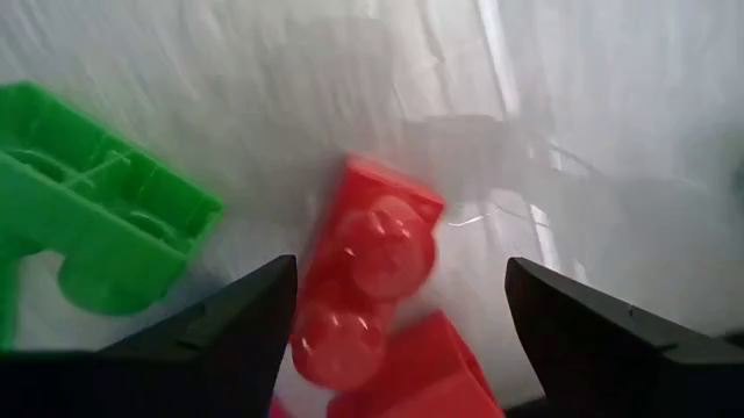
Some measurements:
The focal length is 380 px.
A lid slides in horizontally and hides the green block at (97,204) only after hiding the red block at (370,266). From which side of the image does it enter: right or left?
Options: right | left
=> right
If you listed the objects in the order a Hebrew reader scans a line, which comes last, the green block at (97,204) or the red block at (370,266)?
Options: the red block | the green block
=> the green block
